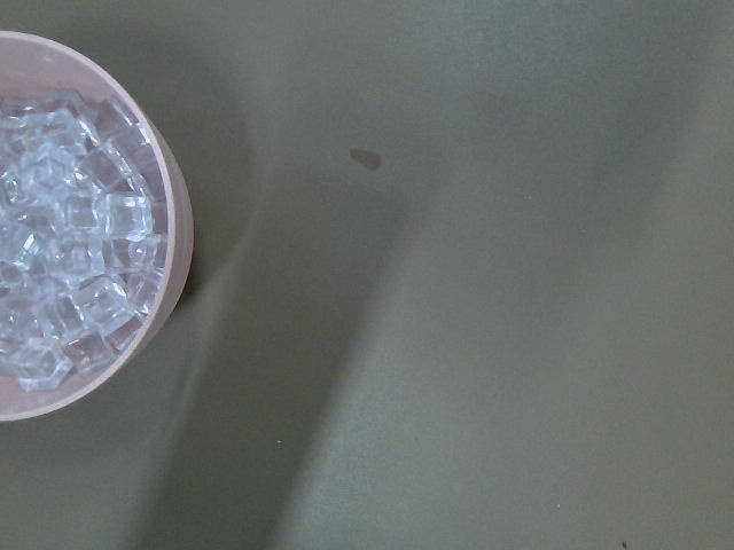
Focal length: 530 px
The estimated distance from the surface at (178,147) to the surface at (164,457) is 8 inches.
The camera is separated from the surface at (307,33) by 14 inches.
A straight line from the surface at (307,33) to the surface at (177,403) would be 10 inches long.
The surface at (223,131) lies at roughly 14 inches from the camera.
From the lens, the surface at (415,250) is about 14 inches away.
The image puts the surface at (468,175) at a depth of 14 inches.
